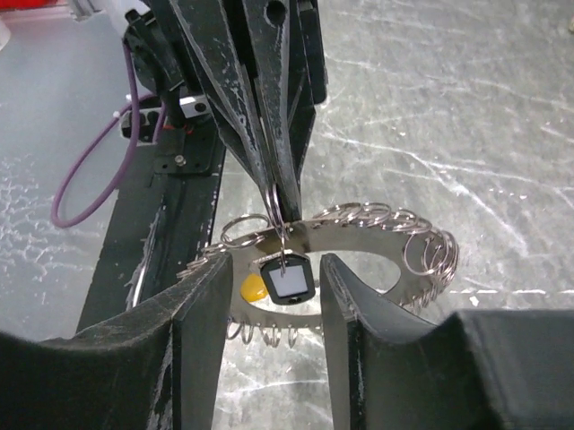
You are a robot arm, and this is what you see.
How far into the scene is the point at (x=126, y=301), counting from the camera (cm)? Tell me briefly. The camera is 38.4 cm from the point at (x=126, y=301).
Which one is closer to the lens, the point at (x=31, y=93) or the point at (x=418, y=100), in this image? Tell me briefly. Looks like the point at (x=418, y=100).
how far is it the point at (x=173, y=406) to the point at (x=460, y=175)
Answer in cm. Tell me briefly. ~40.7 cm
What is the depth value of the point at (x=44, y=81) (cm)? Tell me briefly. Maybe 59.0 cm.
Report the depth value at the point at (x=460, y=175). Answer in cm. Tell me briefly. 41.5 cm from the camera.
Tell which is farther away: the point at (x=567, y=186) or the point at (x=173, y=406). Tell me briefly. The more distant is the point at (x=567, y=186).
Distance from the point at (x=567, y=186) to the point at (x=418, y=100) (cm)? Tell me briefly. approx 18.8 cm
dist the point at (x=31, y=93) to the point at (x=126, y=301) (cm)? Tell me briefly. It's about 39.8 cm.
